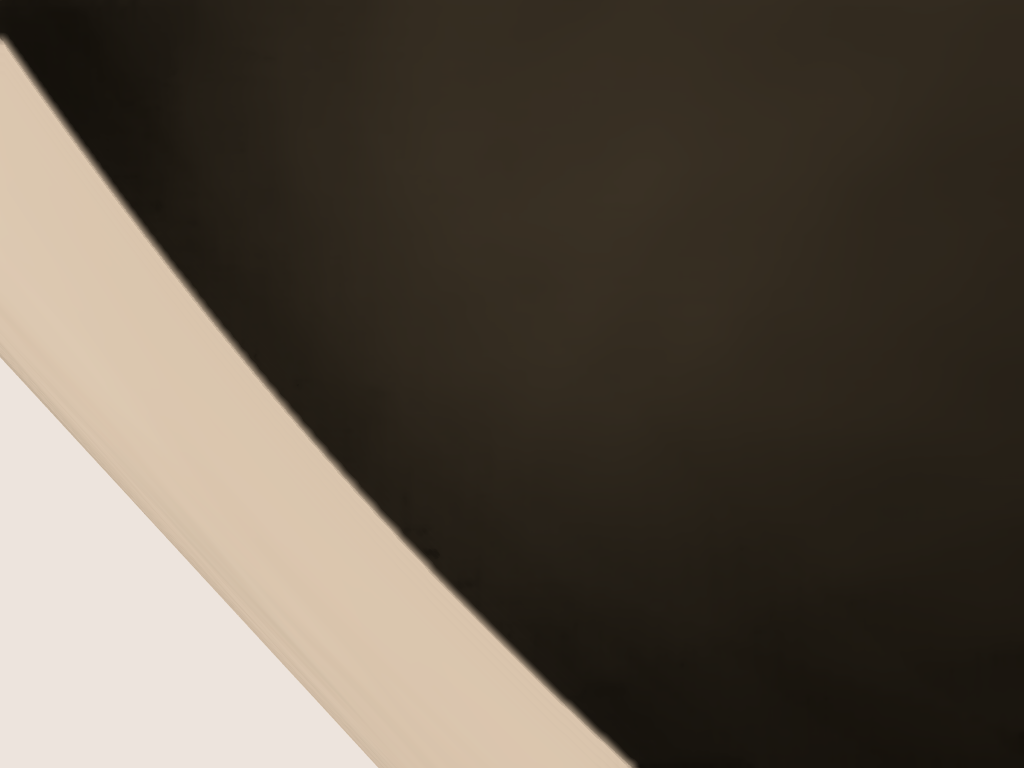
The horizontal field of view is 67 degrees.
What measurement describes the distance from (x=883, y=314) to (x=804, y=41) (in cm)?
3.8

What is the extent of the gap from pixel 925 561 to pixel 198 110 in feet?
0.717

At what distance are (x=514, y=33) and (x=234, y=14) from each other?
0.091 m

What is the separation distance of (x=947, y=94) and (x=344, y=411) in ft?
0.897

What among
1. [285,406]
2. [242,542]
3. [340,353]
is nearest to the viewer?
[242,542]

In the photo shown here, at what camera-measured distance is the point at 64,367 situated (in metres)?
0.079

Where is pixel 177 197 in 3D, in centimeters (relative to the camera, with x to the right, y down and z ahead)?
(-12.9, -7.2, 29.7)

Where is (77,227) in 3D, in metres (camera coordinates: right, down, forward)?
(-0.013, -0.005, 0.023)

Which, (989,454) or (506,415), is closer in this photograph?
(989,454)

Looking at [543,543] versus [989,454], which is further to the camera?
[543,543]

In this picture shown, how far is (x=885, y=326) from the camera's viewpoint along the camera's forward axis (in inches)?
4.17

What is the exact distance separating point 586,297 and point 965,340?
69 mm

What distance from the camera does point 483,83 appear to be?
0.432ft

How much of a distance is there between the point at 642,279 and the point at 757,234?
0.027 m

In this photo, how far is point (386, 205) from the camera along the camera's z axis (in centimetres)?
18.4

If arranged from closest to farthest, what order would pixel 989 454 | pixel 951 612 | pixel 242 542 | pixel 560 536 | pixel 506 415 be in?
pixel 242 542
pixel 989 454
pixel 951 612
pixel 506 415
pixel 560 536

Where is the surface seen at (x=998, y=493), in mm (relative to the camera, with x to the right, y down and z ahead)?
(70, 16, 111)

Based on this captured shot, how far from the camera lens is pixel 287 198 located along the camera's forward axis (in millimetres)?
222

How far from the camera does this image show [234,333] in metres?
0.374

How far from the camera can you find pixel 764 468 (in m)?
0.146

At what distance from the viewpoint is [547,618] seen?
31.1cm

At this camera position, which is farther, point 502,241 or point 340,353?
point 340,353

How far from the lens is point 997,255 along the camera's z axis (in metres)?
0.089
